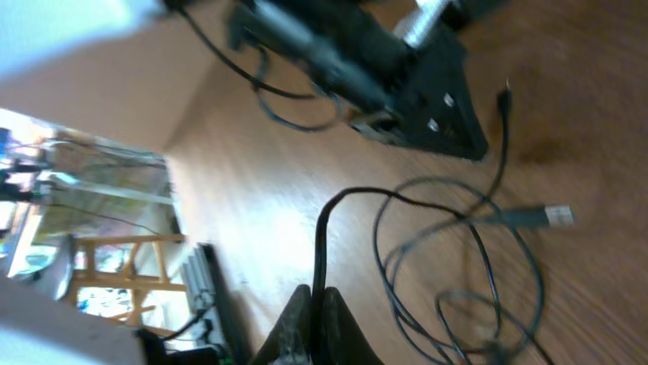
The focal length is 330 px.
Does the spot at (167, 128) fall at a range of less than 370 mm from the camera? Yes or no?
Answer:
No.
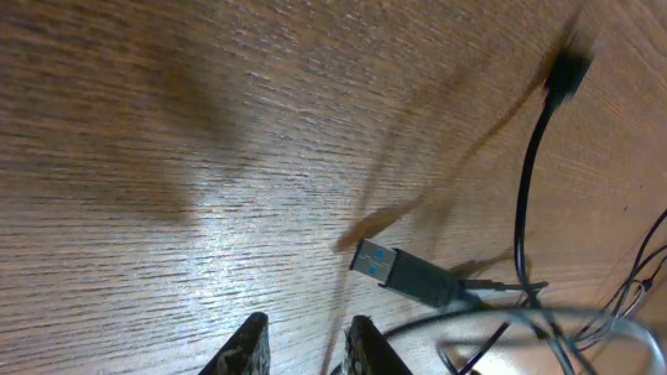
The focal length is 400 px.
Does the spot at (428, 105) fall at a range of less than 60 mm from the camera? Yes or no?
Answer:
No.
